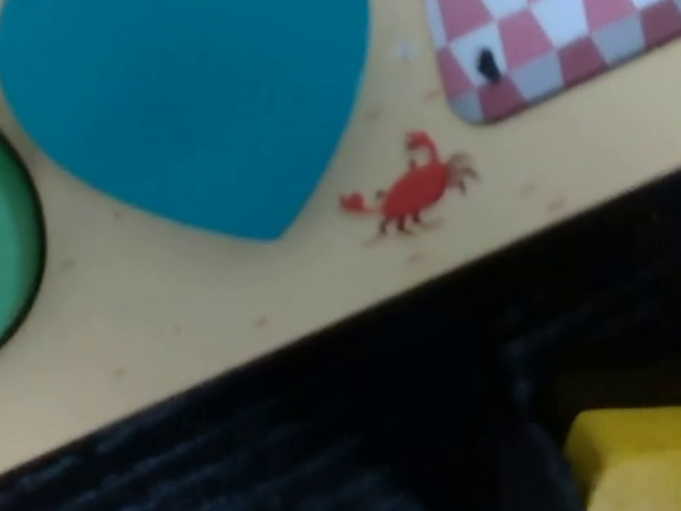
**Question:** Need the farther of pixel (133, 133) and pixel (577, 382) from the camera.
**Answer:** Pixel (577, 382).

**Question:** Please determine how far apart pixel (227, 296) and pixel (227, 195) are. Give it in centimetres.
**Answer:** 1.4 centimetres.

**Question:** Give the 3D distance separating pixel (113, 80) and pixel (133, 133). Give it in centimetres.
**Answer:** 0.6 centimetres.

